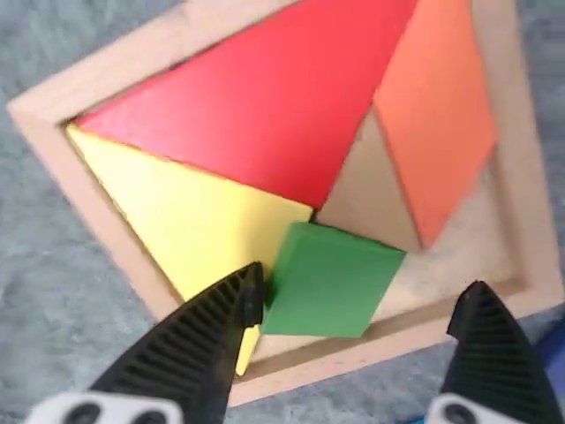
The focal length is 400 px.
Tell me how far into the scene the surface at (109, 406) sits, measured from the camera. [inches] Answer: 2.8 in
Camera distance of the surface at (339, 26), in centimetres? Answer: 9.5 cm
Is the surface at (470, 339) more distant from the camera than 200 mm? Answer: No
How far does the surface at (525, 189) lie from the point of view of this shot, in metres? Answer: 0.109 m
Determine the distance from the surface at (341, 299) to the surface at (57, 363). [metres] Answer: 0.116 m
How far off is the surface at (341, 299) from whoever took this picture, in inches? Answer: 4.9 in
